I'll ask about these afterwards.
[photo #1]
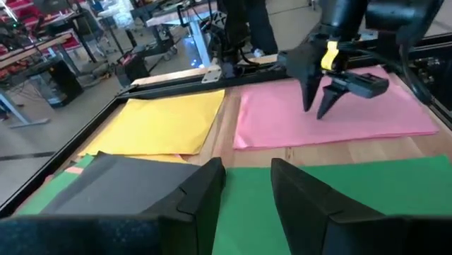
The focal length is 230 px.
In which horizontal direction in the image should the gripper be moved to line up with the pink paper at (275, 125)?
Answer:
right
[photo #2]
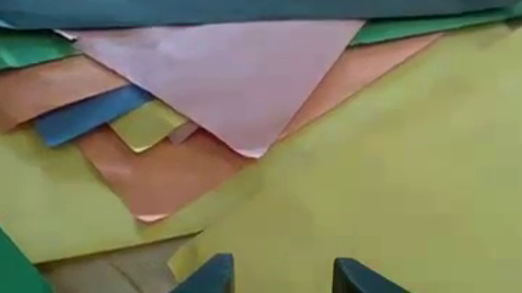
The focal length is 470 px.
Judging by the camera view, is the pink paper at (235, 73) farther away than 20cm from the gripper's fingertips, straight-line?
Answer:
nope
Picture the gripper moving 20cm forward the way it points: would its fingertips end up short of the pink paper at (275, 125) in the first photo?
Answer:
yep
